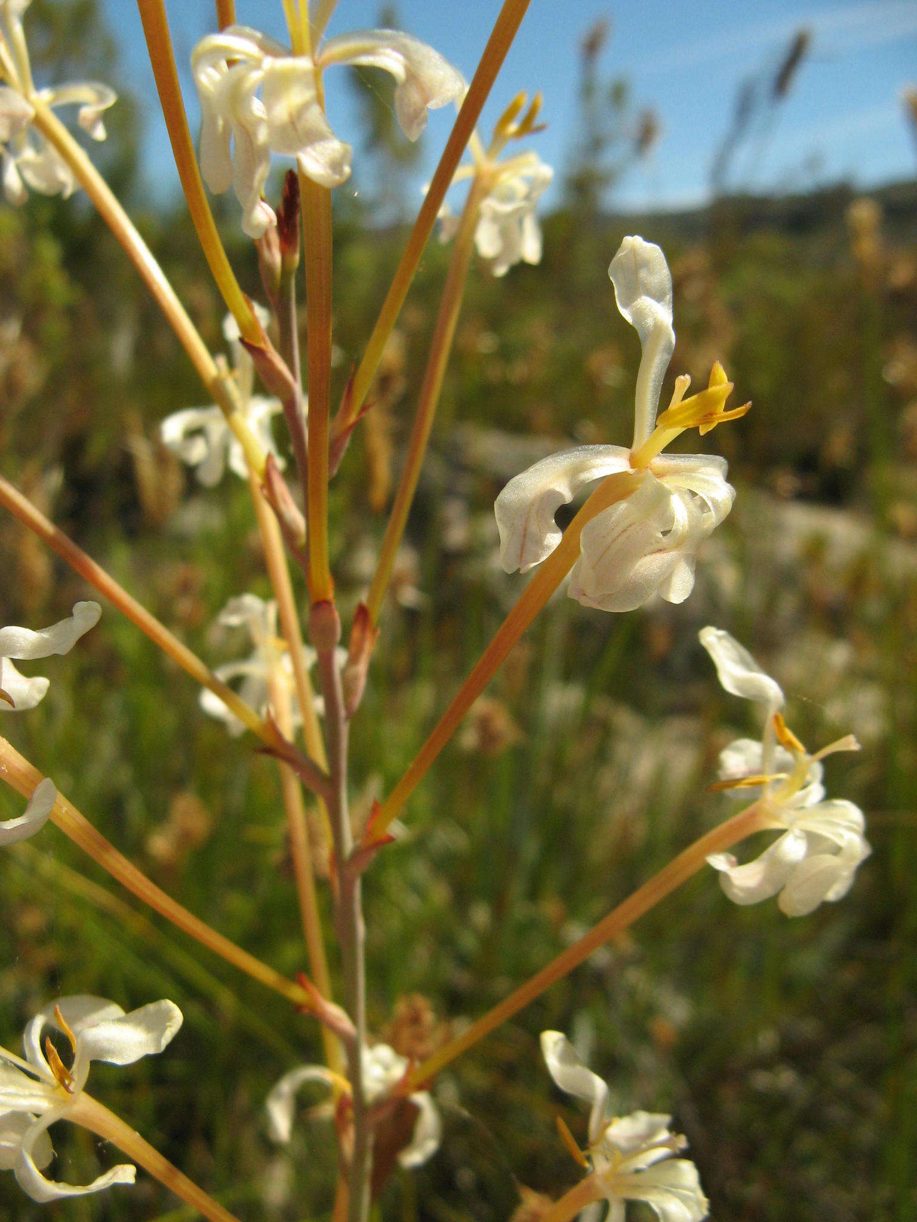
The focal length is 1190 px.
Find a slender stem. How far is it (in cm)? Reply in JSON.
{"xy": [429, 395], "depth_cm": 11.2}
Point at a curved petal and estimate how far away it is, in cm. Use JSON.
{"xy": [647, 320], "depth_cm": 8.5}
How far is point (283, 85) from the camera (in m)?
0.07
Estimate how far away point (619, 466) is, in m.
0.08
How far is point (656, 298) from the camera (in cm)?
8.6
